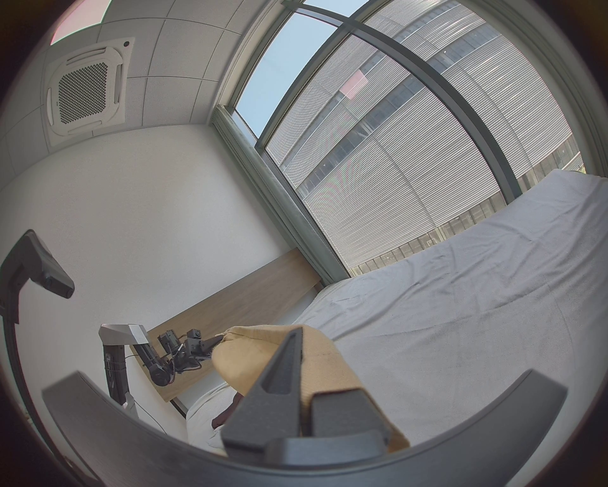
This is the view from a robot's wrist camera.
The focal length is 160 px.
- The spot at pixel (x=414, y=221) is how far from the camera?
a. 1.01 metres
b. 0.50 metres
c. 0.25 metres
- a. 1.01 metres
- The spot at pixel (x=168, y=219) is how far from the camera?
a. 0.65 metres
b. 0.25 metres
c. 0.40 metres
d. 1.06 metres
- d. 1.06 metres
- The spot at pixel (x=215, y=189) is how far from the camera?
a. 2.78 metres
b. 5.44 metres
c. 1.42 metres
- c. 1.42 metres
